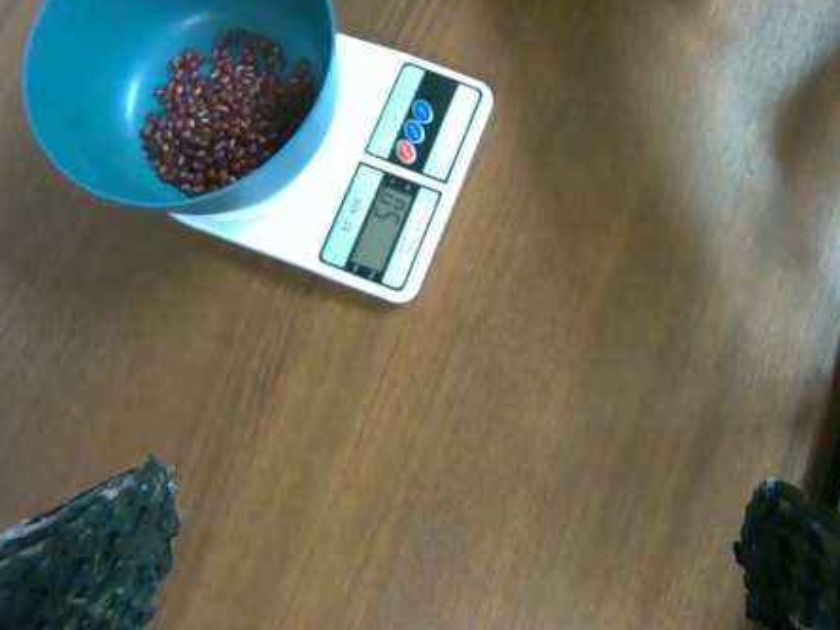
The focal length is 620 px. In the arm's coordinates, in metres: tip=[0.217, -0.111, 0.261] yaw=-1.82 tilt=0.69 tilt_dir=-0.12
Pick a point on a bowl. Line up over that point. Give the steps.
Bowl: pixel (142, 4)
Going straight down, the gripper lands at: (514, 453)
Gap right in the picture ≈ -0.218 m
Gap up in the picture ≈ 0.256 m
Picture right, in the arm's axes = (cos(yaw), sin(yaw)) = (cos(-1.82), sin(-1.82)) = (-0.247, -0.969)
Picture up, in the arm's axes = (-sin(yaw), cos(yaw)) = (0.969, -0.247)
Move = gap right · picture right + gap up · picture up = -0.218 · (-0.247, -0.969) + 0.256 · (0.969, -0.247) = (0.302, 0.148) m
Goal = tip + move = (0.217, -0.111) + (0.302, 0.148) = (0.519, 0.037) m
Length of the move = √(0.302² + 0.148²) = 0.336 m
Already lined up (within 0.02 m)? 0.336 ≥ 0.02, so no
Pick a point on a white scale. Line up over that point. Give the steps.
White scale: pixel (352, 223)
Going straight down, the gripper lands at: (514, 453)
Gap right in the picture ≈ -0.098 m
Gap up in the picture ≈ 0.135 m
Picture right, in the arm's axes = (cos(yaw), sin(yaw)) = (cos(-1.82), sin(-1.82)) = (-0.247, -0.969)
Picture up, in the arm's axes = (-sin(yaw), cos(yaw)) = (0.969, -0.247)
Move = gap right · picture right + gap up · picture up = -0.098 · (-0.247, -0.969) + 0.135 · (0.969, -0.247) = (0.155, 0.062) m
Goal = tip + move = (0.217, -0.111) + (0.155, 0.062) = (0.372, -0.049) m
Length of the move = √(0.155² + 0.062²) = 0.167 m
Already lined up (within 0.02 m)? 0.167 ≥ 0.02, so no
